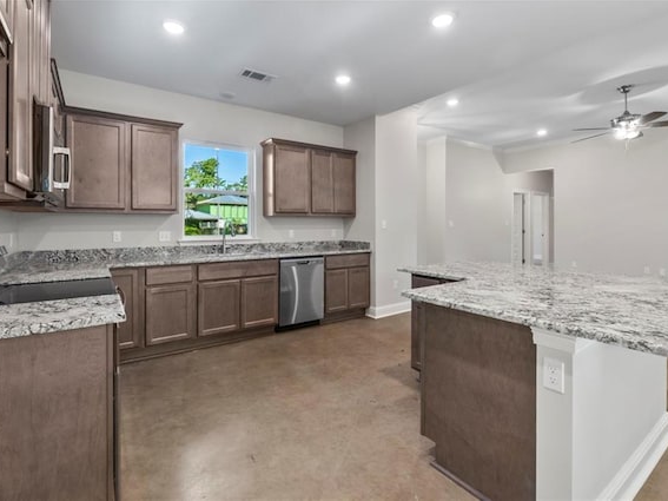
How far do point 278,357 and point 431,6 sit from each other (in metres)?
3.11

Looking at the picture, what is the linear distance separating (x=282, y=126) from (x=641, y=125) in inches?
174

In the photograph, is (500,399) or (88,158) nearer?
(500,399)

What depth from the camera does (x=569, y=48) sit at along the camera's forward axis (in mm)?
3306

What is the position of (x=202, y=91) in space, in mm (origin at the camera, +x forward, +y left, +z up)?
(4003, 1456, 1757)

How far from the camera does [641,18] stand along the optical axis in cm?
267

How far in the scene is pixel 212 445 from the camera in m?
2.06

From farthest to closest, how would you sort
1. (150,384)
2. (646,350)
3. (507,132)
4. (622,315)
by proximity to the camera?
(507,132) → (150,384) → (622,315) → (646,350)

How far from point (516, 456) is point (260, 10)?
303 centimetres

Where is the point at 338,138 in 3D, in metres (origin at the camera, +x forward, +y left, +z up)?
(5.40, -0.07, 1.68)

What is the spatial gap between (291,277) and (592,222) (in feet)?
19.7

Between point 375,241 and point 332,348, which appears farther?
point 375,241

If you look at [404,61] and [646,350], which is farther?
[404,61]

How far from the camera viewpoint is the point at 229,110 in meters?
4.42

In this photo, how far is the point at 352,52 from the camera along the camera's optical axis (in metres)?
3.12

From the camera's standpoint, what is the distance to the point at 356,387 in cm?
278

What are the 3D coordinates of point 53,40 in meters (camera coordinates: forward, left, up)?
(2.98, 2.28, 1.71)

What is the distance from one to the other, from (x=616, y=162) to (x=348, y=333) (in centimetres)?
596

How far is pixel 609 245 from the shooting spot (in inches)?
255

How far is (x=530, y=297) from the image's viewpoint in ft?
5.50

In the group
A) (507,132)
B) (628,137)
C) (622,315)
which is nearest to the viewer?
(622,315)

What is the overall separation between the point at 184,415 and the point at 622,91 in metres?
5.80

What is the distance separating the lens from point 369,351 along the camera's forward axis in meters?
3.56
